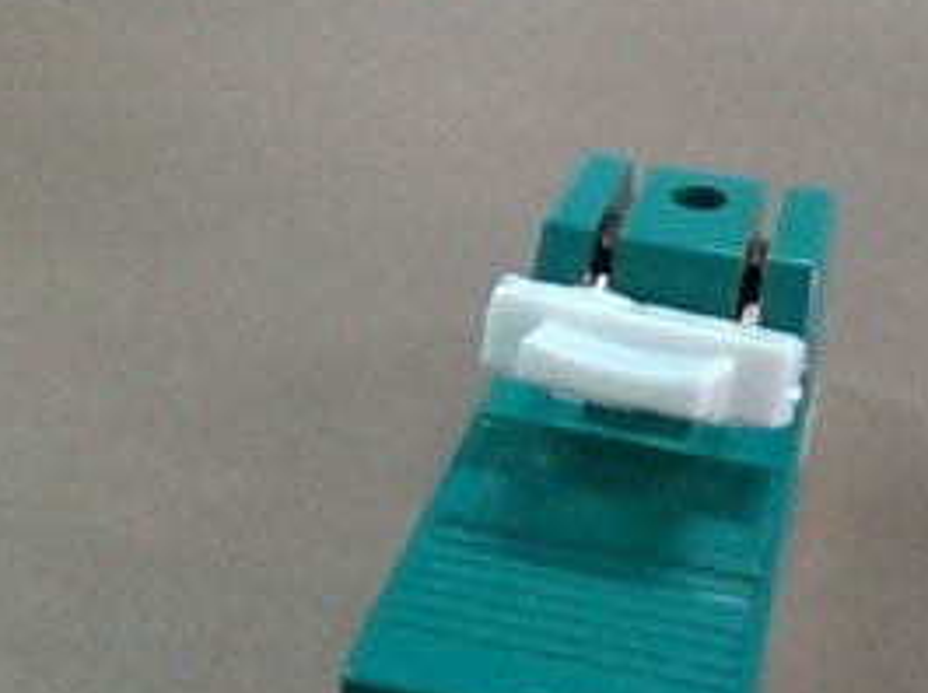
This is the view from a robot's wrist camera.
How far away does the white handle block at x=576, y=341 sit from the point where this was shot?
161 mm

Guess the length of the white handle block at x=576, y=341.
39 mm

